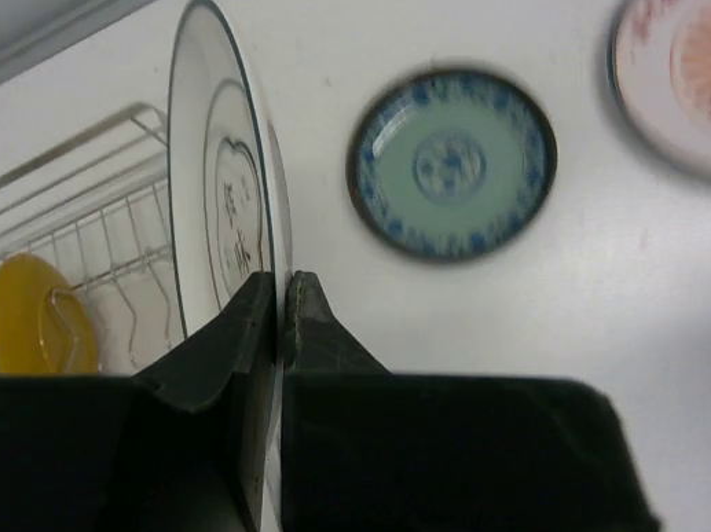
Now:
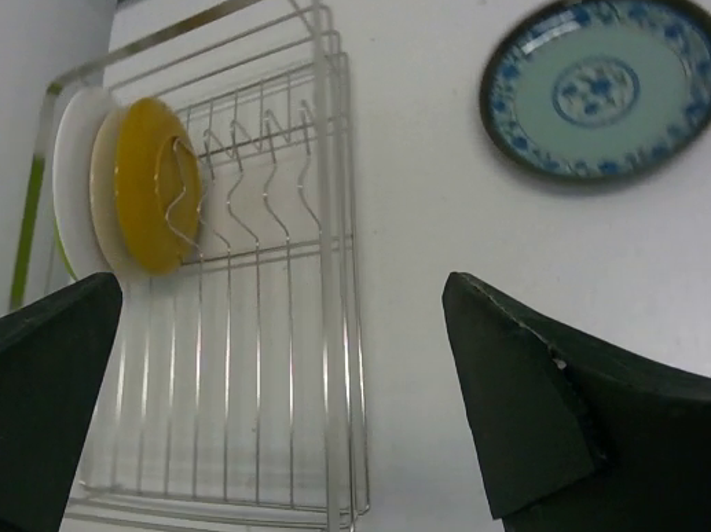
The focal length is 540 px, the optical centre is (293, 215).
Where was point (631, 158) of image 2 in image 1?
[492, 229]
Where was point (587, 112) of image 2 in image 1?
[447, 187]
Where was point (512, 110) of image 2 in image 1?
[380, 194]
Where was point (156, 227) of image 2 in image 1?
hidden
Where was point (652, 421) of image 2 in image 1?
on the gripper
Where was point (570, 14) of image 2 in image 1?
[411, 94]
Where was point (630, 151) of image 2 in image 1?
[491, 222]
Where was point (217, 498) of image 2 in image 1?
out of view
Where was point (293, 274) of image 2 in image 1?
hidden
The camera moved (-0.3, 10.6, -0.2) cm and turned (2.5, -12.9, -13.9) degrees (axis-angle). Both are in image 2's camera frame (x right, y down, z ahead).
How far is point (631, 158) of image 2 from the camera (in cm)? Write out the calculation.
Same point in image 1: (492, 229)
Lens distortion: small
Corrected for the turn = (492, 229) rotated by (-2.5, 12.9, 13.9) degrees = (631, 325)
Parallax in y = 325 − 158 = 167 px
Pixels from centre = 325 − 215 = 110 px
Depth = (focal length × move down − pixels from centre × move ahead) / parallax = (540 × 10.6 − 110 × (-0.2)) / 167 = (5724 − (-22)) / 167 = 5746 / 167 = 34.4 cm
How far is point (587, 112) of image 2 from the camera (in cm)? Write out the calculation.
Same point in image 1: (447, 187)
Lens distortion: small
Corrected for the turn = (447, 187) rotated by (-2.5, 12.9, 13.9) degrees = (588, 266)
Parallax in y = 266 − 112 = 154 px
Pixels from centre = 266 − 215 = 51 px
Depth = (focal length × move down − pixels from centre × move ahead) / parallax = (540 × 10.6 − 51 × (-0.2)) / 154 = (5724 − (-10.2)) / 154 = 5734.2 / 154 = 37.2 cm
